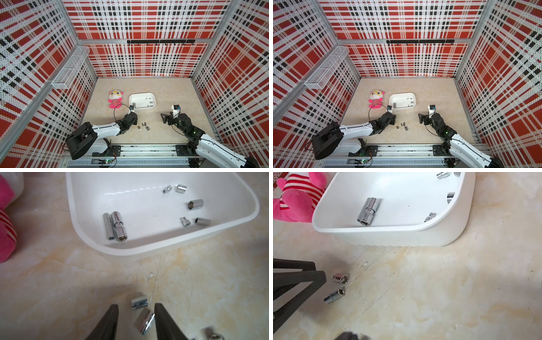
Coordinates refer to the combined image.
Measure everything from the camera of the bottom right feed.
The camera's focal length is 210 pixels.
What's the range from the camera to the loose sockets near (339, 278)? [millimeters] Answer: 344 mm
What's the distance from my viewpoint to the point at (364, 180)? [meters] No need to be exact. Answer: 0.41 m
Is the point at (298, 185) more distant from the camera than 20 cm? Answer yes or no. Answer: yes
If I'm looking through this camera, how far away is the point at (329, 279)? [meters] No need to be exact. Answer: 0.37 m
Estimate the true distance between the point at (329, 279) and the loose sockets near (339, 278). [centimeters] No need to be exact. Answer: 4 cm
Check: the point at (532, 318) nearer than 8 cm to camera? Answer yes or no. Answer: no
